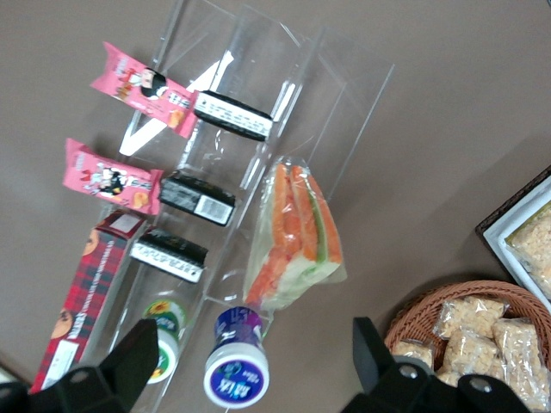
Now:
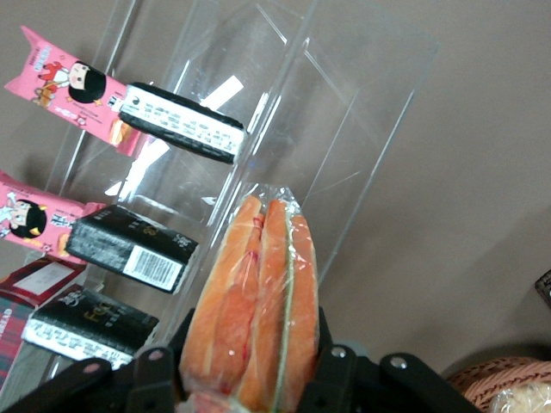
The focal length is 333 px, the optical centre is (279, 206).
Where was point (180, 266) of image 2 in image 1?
[230, 208]
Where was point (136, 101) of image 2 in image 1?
[204, 102]
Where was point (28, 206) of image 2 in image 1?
[113, 172]
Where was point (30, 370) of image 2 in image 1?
[118, 286]
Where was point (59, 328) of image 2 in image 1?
[154, 249]
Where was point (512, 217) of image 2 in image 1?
[459, 179]
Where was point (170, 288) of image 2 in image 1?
[224, 222]
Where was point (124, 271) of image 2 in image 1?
[195, 211]
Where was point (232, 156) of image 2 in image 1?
[265, 137]
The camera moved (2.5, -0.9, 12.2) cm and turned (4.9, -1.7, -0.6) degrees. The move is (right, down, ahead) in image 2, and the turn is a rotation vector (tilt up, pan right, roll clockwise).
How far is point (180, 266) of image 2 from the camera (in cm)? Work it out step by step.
Same point in image 1: (230, 208)
Lens distortion: small
Corrected for the turn = (230, 208) rotated by (-4.9, 1.7, 0.6) degrees = (240, 236)
Parallax in x = 240 - 180 = 60 px
Pixels from centre = 240 - 279 = -39 px
Depth = (focal length * move right - pixels from centre * move ahead) / parallax = (333 * 2.5 - (-39) * 12.2) / 60 = (832.5 - (-475.8)) / 60 = 1308.3 / 60 = 21.8 cm
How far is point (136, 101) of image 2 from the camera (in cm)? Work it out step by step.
Same point in image 1: (204, 102)
Lens distortion: small
Corrected for the turn = (204, 102) rotated by (-4.9, 1.7, 0.6) degrees = (217, 132)
Parallax in x = 217 - 136 = 81 px
Pixels from centre = 217 - 279 = -62 px
Depth = (focal length * move right - pixels from centre * move ahead) / parallax = (333 * 2.5 - (-62) * 12.2) / 81 = (832.5 - (-756.4)) / 81 = 1588.9 / 81 = 19.6 cm
